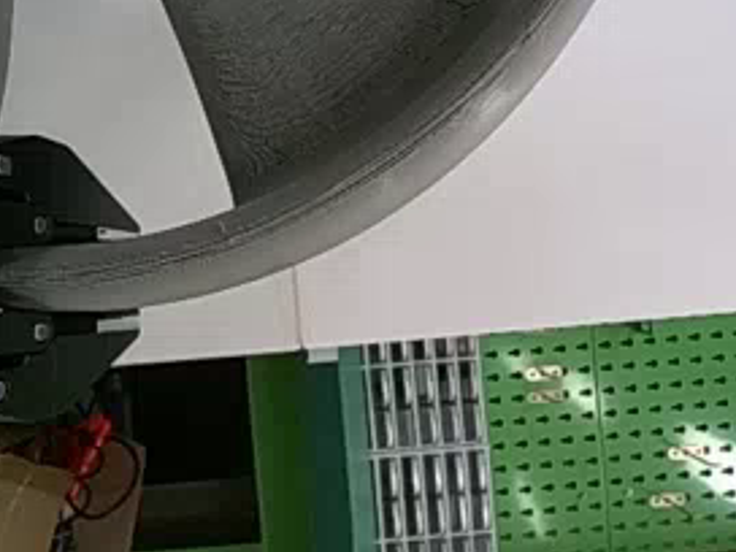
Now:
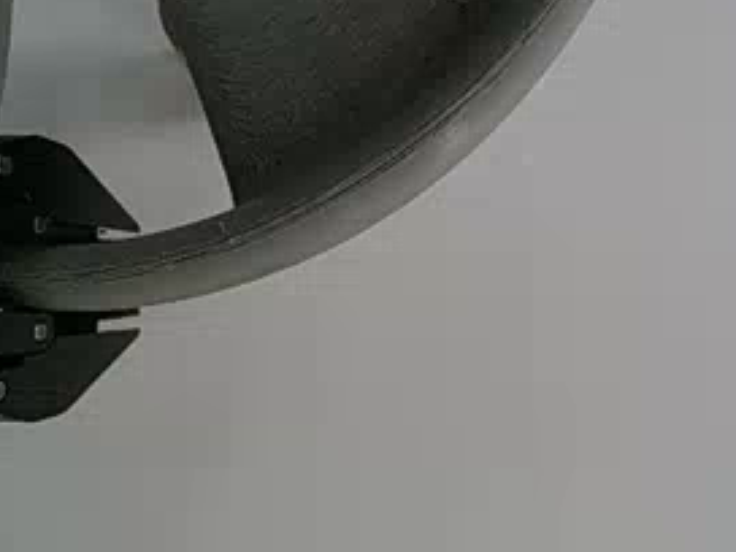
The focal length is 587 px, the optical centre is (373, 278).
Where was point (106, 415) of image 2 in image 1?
[476, 190]
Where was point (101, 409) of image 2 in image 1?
[471, 186]
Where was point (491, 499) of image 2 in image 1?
out of view
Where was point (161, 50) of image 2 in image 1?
out of view
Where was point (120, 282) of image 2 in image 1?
on the gripper
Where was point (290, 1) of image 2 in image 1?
moved
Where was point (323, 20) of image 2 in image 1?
moved
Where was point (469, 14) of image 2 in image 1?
moved
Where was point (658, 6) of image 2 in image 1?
out of view
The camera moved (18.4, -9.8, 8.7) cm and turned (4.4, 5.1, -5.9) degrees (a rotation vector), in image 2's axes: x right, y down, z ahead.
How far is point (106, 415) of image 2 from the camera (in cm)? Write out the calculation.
In image 1: (476, 190)
Lens distortion: small
Corrected for the turn = (476, 190) rotated by (-4.4, -5.1, 5.9) degrees = (428, 245)
Shift in x = 428 - 106 = 322 px
Pixels from centre = 428 - 373 = 55 px
Depth = (focal length * move right - pixels from centre * move ahead) / shift = (587 * 18.4 - 55 * 8.7) / 322 = (10800.8 - 478.5) / 322 = 10322.3 / 322 = 32.1 cm
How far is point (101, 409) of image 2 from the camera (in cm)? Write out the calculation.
In image 1: (471, 186)
Lens distortion: small
Corrected for the turn = (471, 186) rotated by (-4.4, -5.1, 5.9) degrees = (424, 240)
Shift in x = 424 - 101 = 323 px
Pixels from centre = 424 - 373 = 51 px
Depth = (focal length * move right - pixels from centre * move ahead) / shift = (587 * 18.4 - 51 * 8.7) / 323 = (10800.8 - 443.7) / 323 = 10357.1 / 323 = 32.1 cm
